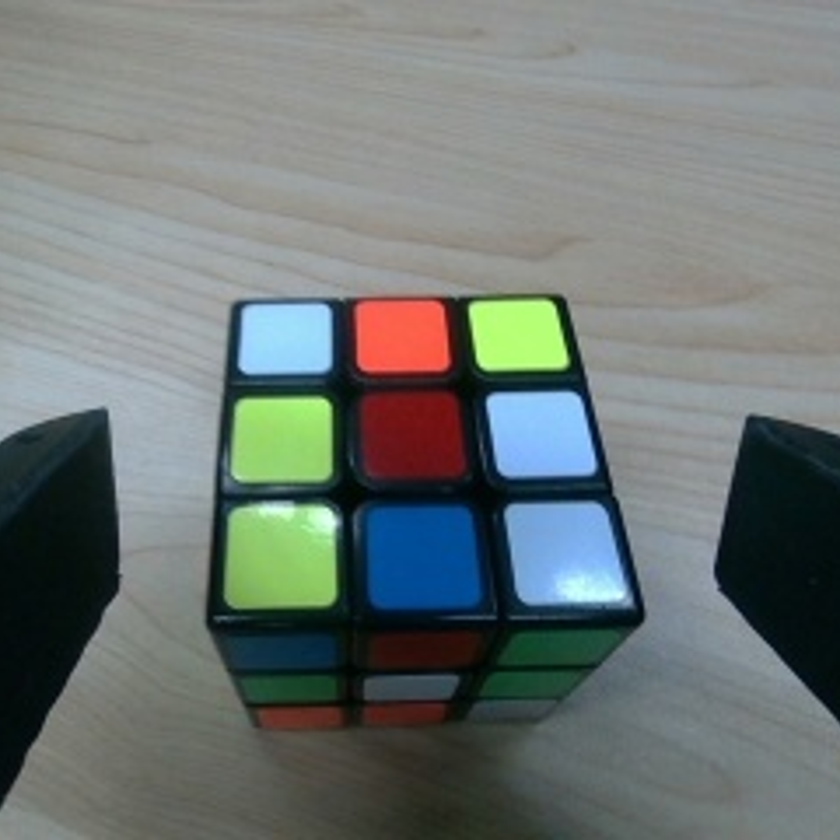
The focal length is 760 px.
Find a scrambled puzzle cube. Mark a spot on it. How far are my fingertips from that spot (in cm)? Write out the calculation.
Where the fingertips would meet: pixel (401, 463), depth ~ 11.2 cm
Scrambled puzzle cube: pixel (418, 509), depth ~ 10.5 cm
Ahead = object depth - fingertip depth = 10.5 - 11.2 = -0.7 cm
Right of the fingertips ~ 0.2 cm
Down from the fingertips ~ 0.6 cm
Total distance = sqrt(ahead**2 + right**2 + down**2) = sqrt((-0.7)**2 + 0.2**2 + 0.6**2) = 0.9 cm
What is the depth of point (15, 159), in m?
0.234
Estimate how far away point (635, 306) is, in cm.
19.9
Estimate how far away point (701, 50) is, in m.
0.265
